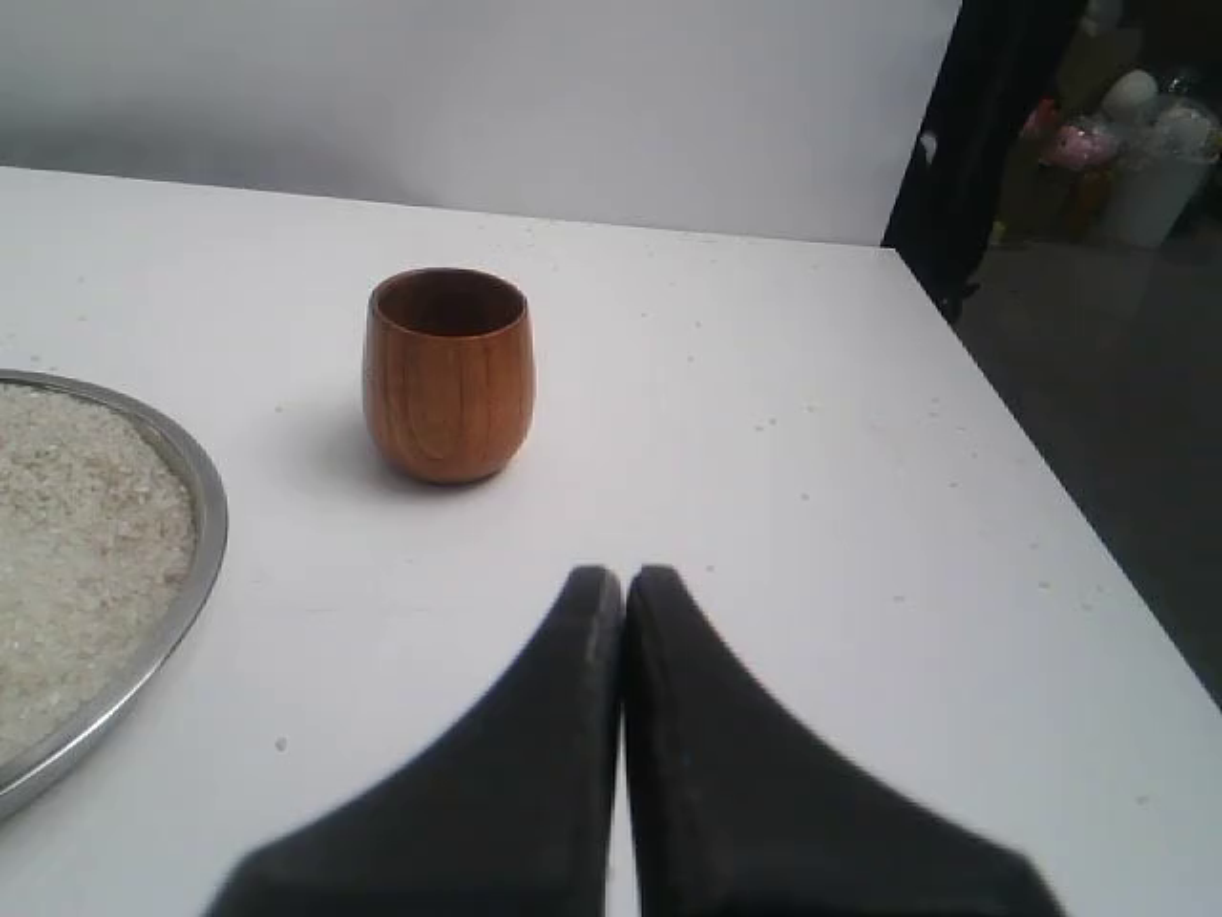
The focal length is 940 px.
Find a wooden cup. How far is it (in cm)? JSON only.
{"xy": [422, 421], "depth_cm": 38.7}
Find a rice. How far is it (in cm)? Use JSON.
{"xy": [96, 514], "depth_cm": 35.2}
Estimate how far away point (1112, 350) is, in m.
2.54
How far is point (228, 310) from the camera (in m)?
0.54
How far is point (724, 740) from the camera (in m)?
0.08
